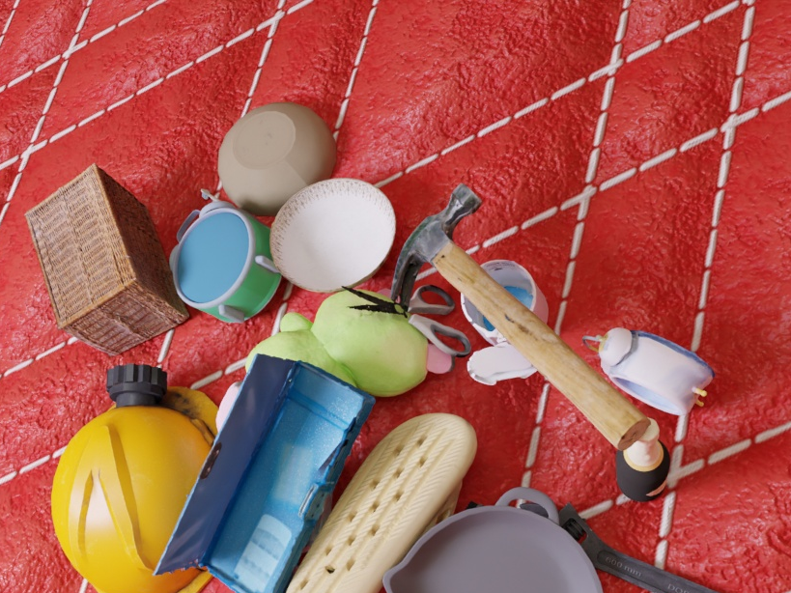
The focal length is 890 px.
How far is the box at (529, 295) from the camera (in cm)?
87.0
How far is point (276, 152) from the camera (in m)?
1.056
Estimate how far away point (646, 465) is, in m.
0.745
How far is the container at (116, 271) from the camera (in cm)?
105.7
